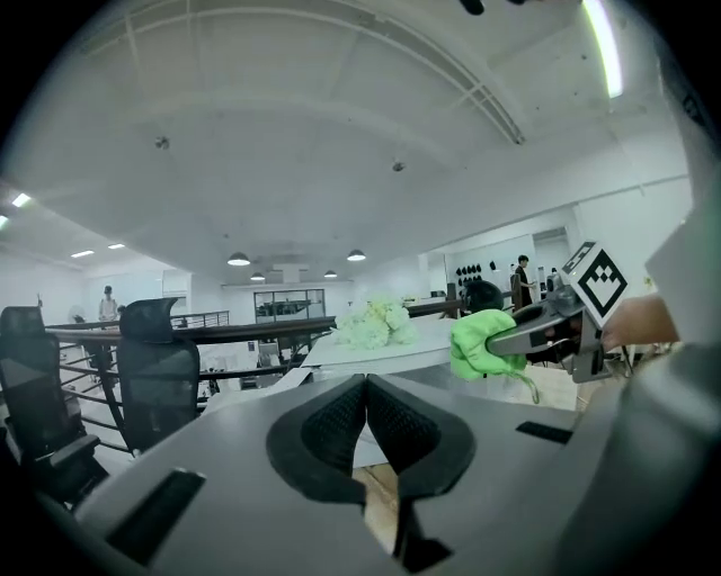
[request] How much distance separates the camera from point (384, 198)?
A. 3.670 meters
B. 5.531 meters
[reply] A. 3.670 meters
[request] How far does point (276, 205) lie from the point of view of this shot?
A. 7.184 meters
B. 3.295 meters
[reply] B. 3.295 meters
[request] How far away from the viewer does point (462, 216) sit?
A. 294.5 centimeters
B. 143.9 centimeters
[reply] A. 294.5 centimeters
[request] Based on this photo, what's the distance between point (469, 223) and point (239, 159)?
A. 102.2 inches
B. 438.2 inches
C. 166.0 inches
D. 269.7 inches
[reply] C. 166.0 inches
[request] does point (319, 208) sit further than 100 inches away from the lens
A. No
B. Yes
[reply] B. Yes
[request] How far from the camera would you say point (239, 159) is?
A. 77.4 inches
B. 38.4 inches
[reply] A. 77.4 inches
